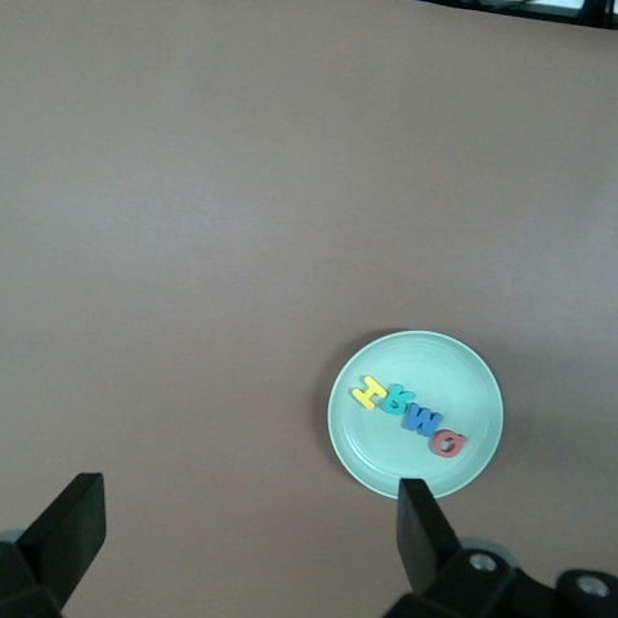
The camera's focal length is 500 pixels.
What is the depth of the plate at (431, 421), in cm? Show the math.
Physical size ≈ 19.7 cm
Edge pixels: (328, 414), (502, 414)
Apparent size = 502 - 328 = 174 px
Distance = focal length · physical size / apparent size = 500 · 19.7 / 174 = 56.6 cm
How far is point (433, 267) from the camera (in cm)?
58.4
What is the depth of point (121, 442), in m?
0.621
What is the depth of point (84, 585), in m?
0.637
